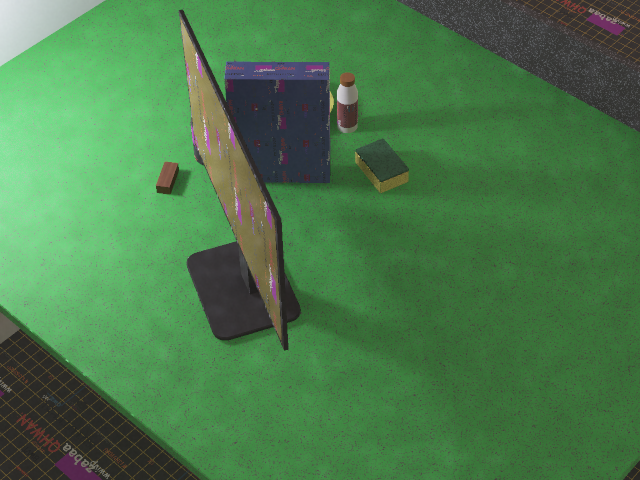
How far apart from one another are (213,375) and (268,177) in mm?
484

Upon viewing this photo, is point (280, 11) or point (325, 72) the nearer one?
point (325, 72)

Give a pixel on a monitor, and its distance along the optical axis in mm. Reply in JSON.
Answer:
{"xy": [245, 214], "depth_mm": 2170}

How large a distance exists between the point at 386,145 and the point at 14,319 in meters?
0.816

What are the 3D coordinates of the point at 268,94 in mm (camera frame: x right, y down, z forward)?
(-97, -275, 2445)

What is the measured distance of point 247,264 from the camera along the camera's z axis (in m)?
2.294

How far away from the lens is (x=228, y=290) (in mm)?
2430

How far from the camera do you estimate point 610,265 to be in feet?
8.104

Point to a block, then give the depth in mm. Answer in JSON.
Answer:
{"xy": [167, 178], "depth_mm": 2609}

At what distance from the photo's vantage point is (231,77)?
2422mm

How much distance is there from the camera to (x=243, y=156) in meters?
2.042

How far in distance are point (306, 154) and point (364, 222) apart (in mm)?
178

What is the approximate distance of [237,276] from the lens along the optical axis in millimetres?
2452

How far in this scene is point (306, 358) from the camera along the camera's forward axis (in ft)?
7.664

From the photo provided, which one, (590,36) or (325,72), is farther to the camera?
(590,36)

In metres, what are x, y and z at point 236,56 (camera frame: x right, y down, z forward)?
(-0.187, -0.410, 2.886)

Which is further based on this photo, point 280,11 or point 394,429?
point 280,11

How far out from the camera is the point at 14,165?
8.758 feet

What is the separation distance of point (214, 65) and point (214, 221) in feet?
1.532
